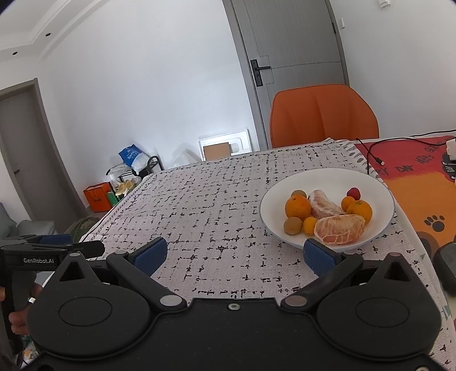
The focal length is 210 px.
In this gripper camera view, is the whole orange @ (298, 206) narrow enough to fit between fingers that open to 2 inches? Answer yes or no. Answer: Yes.
For the whole orange @ (298, 206) to reach the location of the small red fruit @ (353, 192), what distances along the camera's left/right, up/down and forward/back are needed? (in inches) Round it. Count right and down and forward as positive. Answer: [4, -1, 0]
Which way must the white bowl @ (335, 182) move to be centred horizontally in the photo, right or left? Answer: left
